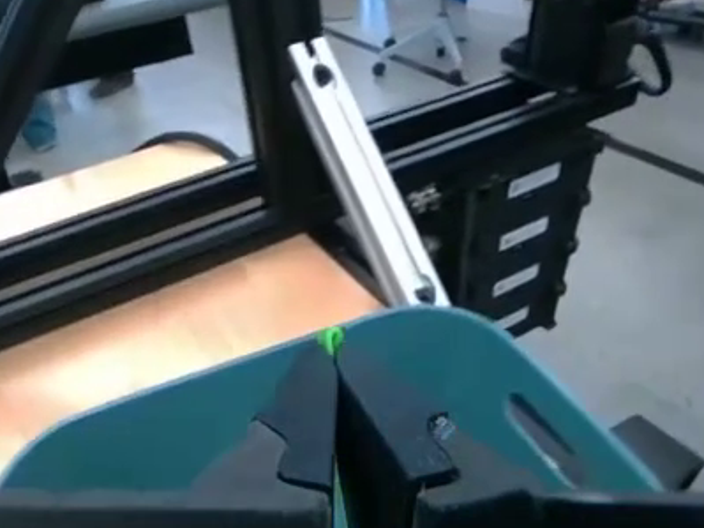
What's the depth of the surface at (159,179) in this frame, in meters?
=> 0.400 meters
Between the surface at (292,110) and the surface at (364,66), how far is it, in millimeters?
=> 2912 millimeters
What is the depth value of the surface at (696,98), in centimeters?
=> 244.2 centimeters
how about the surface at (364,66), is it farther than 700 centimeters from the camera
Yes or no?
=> No
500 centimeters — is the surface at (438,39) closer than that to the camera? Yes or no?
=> Yes
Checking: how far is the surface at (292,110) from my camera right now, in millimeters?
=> 289 millimeters
